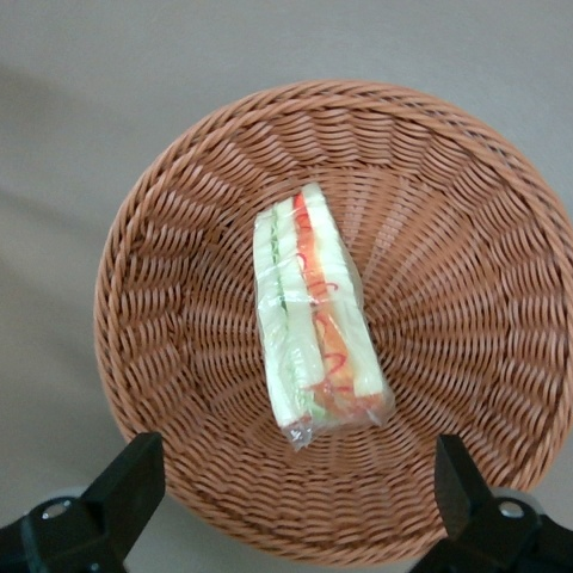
- true width of the sandwich: 5.4 cm
- the round reddish-brown wicker basket depth estimate: 30.2 cm
- the sandwich camera range: 22.0 cm
